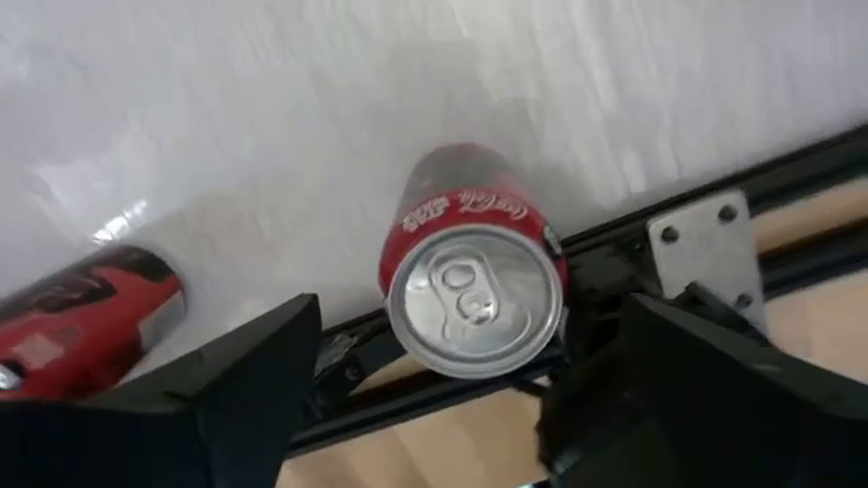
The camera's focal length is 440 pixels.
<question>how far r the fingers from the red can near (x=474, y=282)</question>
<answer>Estimated at 0.028 metres.</answer>
